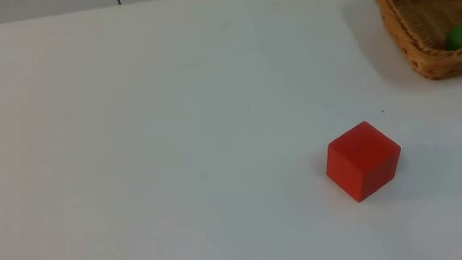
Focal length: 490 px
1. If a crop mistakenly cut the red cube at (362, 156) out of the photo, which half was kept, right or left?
Left
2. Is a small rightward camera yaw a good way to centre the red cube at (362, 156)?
Yes
